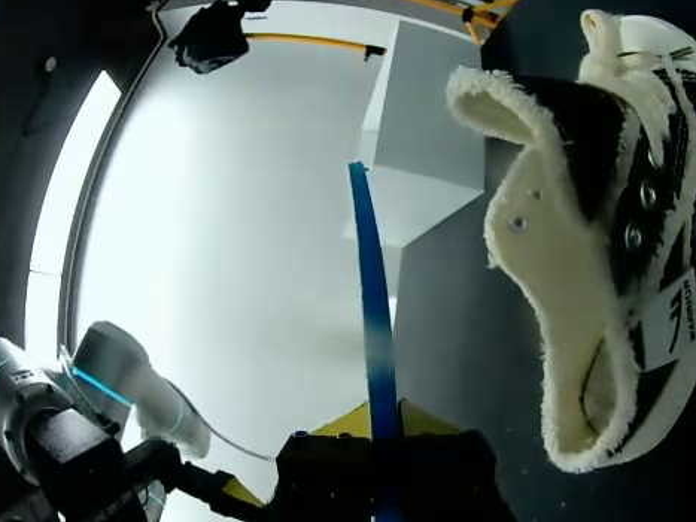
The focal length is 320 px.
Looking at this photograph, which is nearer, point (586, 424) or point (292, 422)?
point (586, 424)

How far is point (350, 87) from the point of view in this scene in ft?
5.584

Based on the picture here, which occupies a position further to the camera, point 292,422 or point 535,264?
point 292,422

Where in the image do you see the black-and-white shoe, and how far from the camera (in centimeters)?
[626, 236], 6.7 centimeters

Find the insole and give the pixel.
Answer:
(376, 387)

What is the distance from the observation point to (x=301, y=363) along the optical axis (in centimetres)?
146.1

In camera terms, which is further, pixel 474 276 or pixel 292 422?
pixel 292 422

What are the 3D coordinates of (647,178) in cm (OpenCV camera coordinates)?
(9.6, -3.1, 6.6)

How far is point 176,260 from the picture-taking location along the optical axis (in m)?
1.472

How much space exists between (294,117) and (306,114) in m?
0.069

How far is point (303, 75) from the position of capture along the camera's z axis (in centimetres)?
169.0

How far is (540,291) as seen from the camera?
0.134 metres

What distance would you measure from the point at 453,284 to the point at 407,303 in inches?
8.49

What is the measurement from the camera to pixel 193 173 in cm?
154.4

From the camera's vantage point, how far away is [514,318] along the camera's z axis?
25.5cm

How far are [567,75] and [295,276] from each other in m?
1.411

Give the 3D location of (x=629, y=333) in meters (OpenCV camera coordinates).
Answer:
(0.092, 0.022, 0.071)

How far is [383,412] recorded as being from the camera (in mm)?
84

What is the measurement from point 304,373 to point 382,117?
1.334 meters
